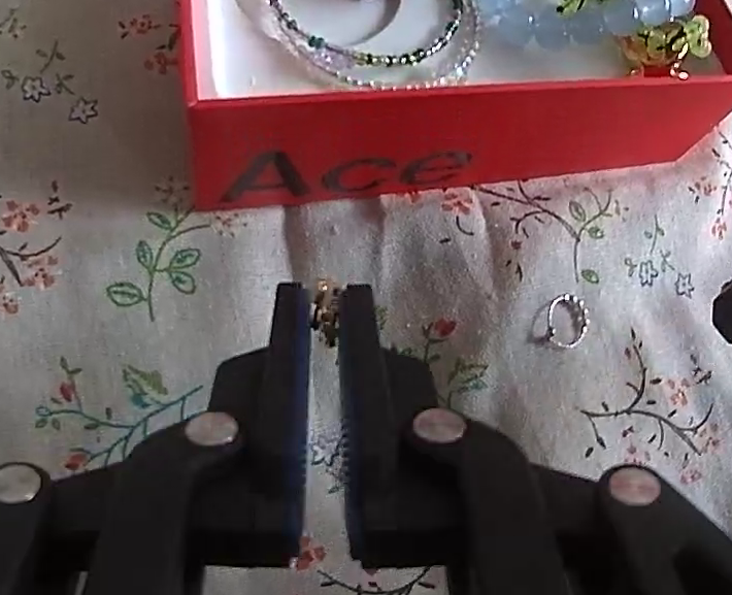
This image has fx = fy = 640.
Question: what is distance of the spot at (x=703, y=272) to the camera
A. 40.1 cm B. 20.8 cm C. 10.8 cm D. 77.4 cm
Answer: B

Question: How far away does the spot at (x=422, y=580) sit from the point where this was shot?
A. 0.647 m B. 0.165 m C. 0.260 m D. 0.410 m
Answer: B

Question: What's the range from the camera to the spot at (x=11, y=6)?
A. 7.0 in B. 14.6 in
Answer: A

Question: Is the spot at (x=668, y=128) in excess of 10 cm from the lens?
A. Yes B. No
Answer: A

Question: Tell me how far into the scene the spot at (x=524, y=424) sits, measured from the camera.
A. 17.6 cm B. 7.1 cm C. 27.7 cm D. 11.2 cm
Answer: A

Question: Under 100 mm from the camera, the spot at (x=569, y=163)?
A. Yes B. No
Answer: B

